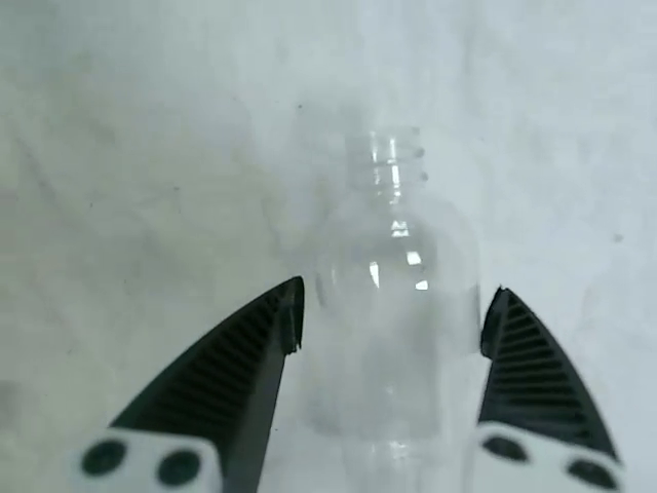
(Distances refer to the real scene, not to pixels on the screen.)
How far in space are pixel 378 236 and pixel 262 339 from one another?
0.182 ft

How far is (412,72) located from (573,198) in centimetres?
6.2

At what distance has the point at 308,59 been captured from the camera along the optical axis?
0.437 feet

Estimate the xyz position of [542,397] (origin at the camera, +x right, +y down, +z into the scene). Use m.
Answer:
(0.038, 0.028, 0.087)

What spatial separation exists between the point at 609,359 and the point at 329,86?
0.127 metres

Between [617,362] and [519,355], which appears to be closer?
[519,355]

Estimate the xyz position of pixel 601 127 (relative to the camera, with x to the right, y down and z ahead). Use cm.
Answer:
(7.7, -3.5, 13.6)

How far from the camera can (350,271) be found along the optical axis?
0.152 m

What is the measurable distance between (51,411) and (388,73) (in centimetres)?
16.5

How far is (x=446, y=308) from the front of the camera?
0.486 ft

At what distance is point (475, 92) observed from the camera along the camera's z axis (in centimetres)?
13.4

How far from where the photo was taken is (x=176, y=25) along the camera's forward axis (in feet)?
0.434

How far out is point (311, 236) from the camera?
0.148 meters

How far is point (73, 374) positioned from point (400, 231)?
125mm

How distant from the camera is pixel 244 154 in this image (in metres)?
0.141

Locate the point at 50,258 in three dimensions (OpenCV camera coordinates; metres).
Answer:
(-0.094, 0.004, 0.152)

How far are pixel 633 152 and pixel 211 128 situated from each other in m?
0.126

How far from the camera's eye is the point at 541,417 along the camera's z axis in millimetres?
82

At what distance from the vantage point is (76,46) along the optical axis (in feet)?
0.443
